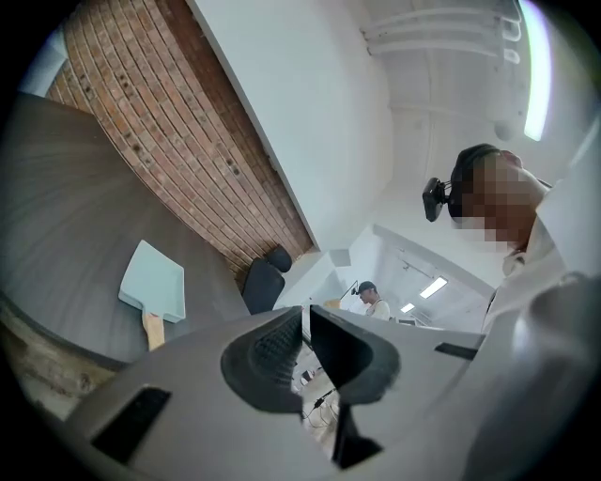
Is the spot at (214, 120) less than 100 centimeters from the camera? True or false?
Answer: True.
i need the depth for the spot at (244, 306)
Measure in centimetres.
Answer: 64.4 centimeters.
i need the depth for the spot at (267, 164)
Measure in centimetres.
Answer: 87.0 centimeters.
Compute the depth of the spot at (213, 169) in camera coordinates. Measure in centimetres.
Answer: 68.5 centimeters.
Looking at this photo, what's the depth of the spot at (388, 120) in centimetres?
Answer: 128.1 centimeters.
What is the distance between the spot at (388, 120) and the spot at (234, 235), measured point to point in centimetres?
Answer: 212.8 centimeters.
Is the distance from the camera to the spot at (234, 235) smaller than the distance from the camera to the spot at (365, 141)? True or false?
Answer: True.
